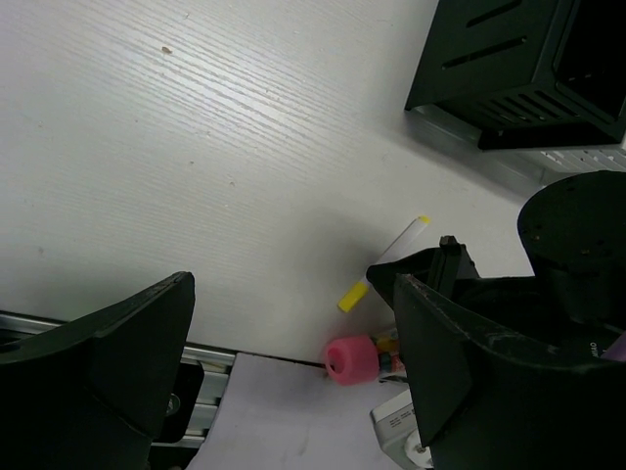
* **further back: the spot at <212, 343> or the spot at <53, 53>:** the spot at <212, 343>
* **distance between the spot at <200, 24> and the spot at <61, 292>:** 21.5 centimeters
* **viewer distance to the spot at <200, 24>:** 27.5 centimeters
